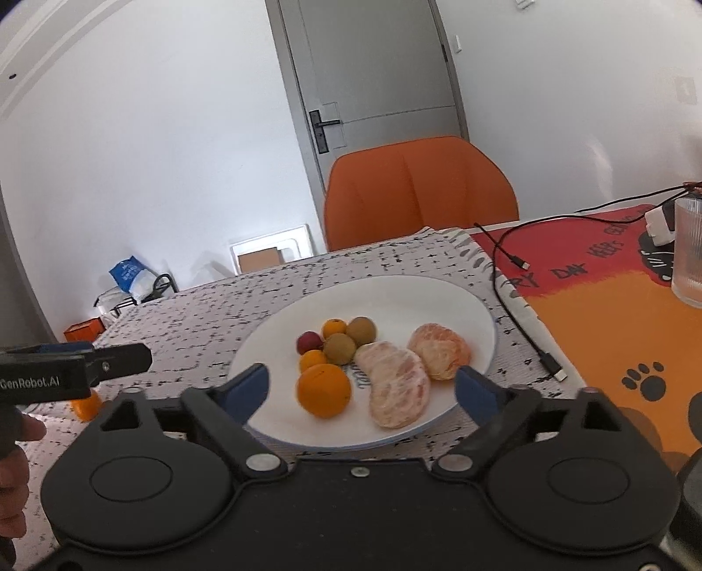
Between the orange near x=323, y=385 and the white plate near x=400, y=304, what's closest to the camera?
The orange, I think.
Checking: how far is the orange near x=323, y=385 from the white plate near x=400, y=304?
About 12.5 centimetres.
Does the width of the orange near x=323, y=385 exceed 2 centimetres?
Yes.
